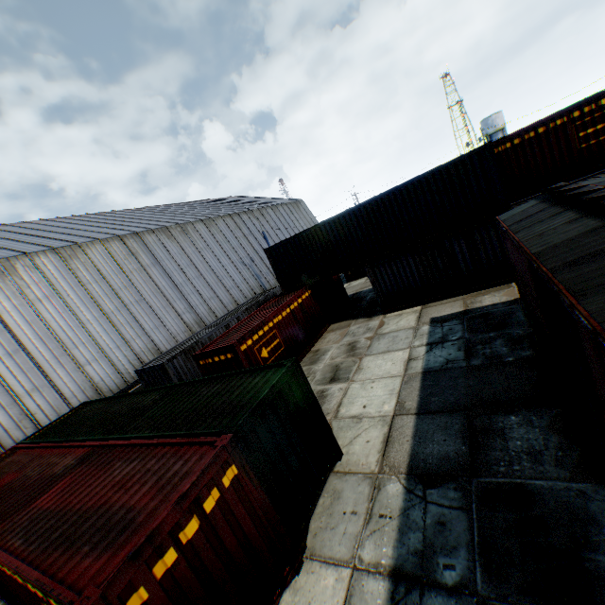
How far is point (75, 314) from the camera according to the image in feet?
58.4

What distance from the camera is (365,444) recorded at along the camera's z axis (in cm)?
805

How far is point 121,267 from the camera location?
69.7 feet

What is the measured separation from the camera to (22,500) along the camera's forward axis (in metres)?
6.79

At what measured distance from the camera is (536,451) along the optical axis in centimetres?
590

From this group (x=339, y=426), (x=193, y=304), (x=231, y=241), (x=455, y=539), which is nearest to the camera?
(x=455, y=539)

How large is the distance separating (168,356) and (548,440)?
15867 mm

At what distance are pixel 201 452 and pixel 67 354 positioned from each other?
1592 cm

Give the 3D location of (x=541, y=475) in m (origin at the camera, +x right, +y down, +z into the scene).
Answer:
(4.30, 3.12, 5.45)

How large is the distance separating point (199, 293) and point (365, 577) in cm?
2282

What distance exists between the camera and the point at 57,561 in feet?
14.1

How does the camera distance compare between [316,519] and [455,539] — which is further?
[316,519]

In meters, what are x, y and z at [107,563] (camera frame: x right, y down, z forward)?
(-2.49, 3.33, 3.85)

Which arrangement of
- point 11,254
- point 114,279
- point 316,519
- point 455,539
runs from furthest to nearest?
point 114,279 > point 11,254 > point 316,519 > point 455,539

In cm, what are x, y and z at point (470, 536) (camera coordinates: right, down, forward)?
(279, 389, 504)

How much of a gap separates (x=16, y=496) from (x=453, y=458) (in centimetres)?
1009

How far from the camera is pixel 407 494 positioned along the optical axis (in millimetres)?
6203

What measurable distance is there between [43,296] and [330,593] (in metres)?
20.1

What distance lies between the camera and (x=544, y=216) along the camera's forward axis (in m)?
7.41

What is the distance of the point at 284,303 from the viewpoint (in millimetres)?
15711

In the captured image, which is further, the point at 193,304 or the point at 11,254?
the point at 193,304

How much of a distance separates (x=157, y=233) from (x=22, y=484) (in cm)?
2063
